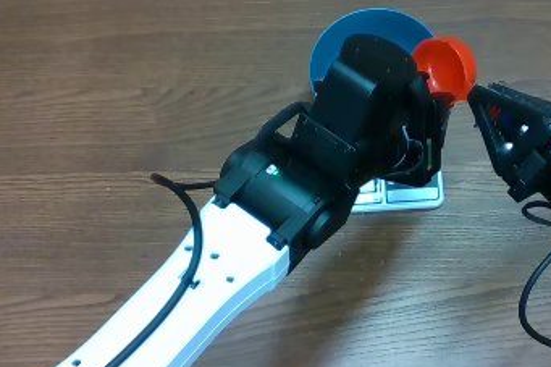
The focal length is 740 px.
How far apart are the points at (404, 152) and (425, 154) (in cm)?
2.7
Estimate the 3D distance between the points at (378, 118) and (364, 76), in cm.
4.2
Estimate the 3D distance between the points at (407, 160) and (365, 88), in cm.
16.5
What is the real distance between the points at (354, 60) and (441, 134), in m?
0.168
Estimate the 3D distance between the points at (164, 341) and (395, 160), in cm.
24.9
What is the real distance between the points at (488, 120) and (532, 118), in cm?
4.7
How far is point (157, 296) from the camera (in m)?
0.445
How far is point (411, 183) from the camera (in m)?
0.648
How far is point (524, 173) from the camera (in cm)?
62.4
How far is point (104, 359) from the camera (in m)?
0.422
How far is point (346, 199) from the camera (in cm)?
51.8
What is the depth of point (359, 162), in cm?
55.5
